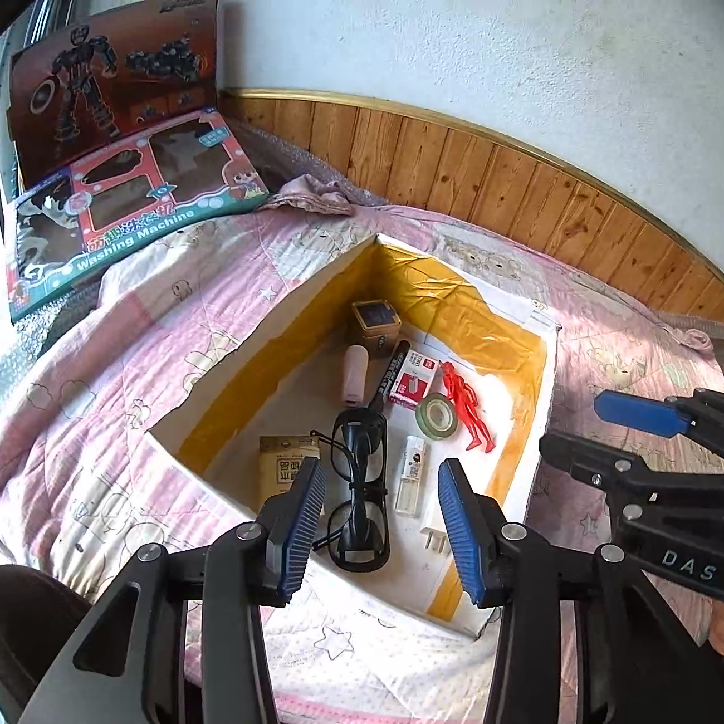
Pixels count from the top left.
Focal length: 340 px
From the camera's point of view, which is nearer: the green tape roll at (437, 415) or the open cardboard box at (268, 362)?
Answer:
the open cardboard box
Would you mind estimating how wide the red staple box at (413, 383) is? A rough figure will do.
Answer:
approx. 37mm
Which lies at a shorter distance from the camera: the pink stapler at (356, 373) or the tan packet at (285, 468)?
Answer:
the tan packet
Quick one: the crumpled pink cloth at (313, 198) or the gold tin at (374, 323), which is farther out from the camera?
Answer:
the crumpled pink cloth
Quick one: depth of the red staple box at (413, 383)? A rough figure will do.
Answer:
approx. 370mm
